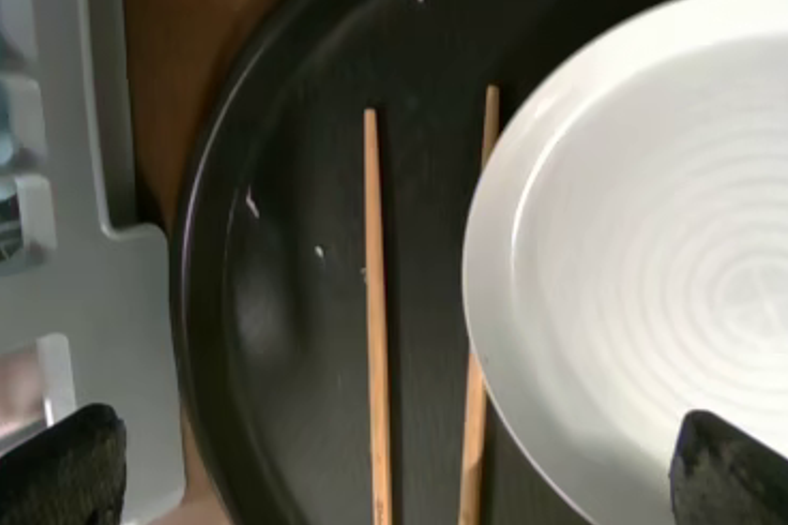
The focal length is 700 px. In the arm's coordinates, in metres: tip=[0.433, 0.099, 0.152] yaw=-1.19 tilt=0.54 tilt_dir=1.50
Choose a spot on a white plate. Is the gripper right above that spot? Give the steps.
White plate: at (774, 247)
Going straight down, the gripper lands at: (619, 211)
Gap right in the image ≈ 0.045 m
Gap up in the image ≈ -0.005 m
Image right, in the arm's axes = (cos(yaw), sin(yaw)) = (cos(-1.19), sin(-1.19)) = (0.372, -0.928)
Image up, in the arm's axes = (-sin(yaw), cos(yaw)) = (0.928, 0.372)
Move = gap right × image right + gap up × image up = 0.045 × (0.372, -0.928) + (-0.005) × (0.928, 0.372) = (0.012, -0.044) m
Target = tip + move = (0.433, 0.099) + (0.012, -0.044) = (0.445, 0.055) m
Distance to move = √(0.012² + (-0.044)²) = 0.046 m
Lined up (within 0.02 m)? 0.046 ≥ 0.02, so no
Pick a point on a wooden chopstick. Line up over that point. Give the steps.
Wooden chopstick: at (474, 429)
Going straight down, the gripper lands at: (619, 211)
Gap right in the image ≈ -0.049 m
Gap up in the image ≈ -0.093 m
Image right, in the arm's axes = (cos(yaw), sin(yaw)) = (cos(-1.19), sin(-1.19)) = (0.372, -0.928)
Image up, in the arm's axes = (-sin(yaw), cos(yaw)) = (0.928, 0.372)
Move = gap right × image right + gap up × image up = -0.049 × (0.372, -0.928) + (-0.093) × (0.928, 0.372) = (-0.105, 0.011) m
Target = tip + move = (0.433, 0.099) + (-0.105, 0.011) = (0.328, 0.110) m
Distance to move = √((-0.105)² + 0.011²) = 0.106 m
Lined up before moving (within 0.02 m)? 0.106 ≥ 0.02, so no
